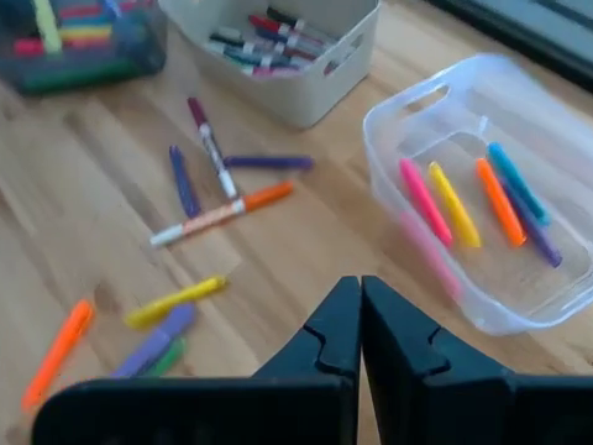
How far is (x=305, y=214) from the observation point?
1.202 ft

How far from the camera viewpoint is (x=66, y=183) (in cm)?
41.7

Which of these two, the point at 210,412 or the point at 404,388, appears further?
the point at 404,388

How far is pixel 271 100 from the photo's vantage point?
0.39 meters

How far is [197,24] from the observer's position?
0.45m

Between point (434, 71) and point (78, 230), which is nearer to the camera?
point (78, 230)

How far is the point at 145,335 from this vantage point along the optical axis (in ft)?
1.10

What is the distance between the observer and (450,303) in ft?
1.03

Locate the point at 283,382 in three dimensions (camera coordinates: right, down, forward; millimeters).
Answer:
(-1, 14, 35)

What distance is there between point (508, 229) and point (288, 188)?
0.20 meters

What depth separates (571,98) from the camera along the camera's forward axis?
38.3 cm

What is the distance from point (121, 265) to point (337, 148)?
0.23 meters

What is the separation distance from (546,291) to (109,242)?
0.38 meters

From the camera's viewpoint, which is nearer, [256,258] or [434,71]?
[256,258]

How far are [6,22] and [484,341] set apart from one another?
1.965 ft

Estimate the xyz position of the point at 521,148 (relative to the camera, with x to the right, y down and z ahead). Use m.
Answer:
(0.214, -0.070, 0.366)

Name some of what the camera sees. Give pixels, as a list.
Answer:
- clear bin (529,197)

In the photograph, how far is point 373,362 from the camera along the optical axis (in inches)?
3.35
